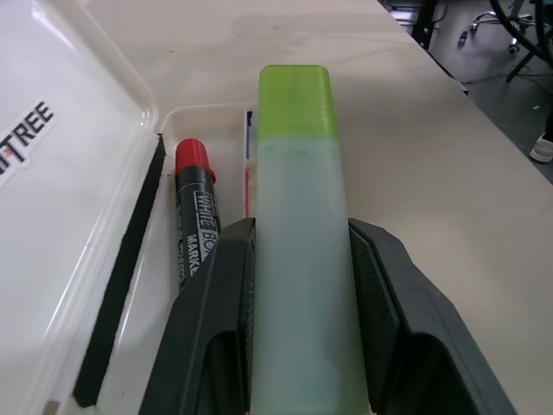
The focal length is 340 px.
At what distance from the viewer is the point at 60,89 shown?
0.468 ft

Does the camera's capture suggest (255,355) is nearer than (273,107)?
Yes

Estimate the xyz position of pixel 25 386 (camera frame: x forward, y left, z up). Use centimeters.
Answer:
(9.0, 6.7, -4.7)

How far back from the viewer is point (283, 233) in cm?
8.8

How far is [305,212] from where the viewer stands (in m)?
0.090

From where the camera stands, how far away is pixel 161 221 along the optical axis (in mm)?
162

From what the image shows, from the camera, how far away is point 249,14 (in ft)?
1.277

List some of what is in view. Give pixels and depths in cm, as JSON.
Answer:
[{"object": "red marker", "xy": [196, 217], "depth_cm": 14.0}]

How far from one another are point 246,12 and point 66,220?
359 millimetres

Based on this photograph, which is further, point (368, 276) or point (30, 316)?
point (30, 316)

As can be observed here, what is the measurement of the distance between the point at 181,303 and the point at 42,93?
0.118m

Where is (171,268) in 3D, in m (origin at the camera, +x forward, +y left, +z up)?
(0.144, 0.044, -0.025)

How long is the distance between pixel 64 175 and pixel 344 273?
0.111m

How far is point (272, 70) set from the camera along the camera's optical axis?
11.8cm

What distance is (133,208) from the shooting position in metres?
0.148

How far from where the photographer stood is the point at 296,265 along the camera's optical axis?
0.083 meters

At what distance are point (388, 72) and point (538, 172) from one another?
137 millimetres

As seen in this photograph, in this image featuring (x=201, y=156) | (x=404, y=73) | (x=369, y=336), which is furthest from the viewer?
(x=404, y=73)
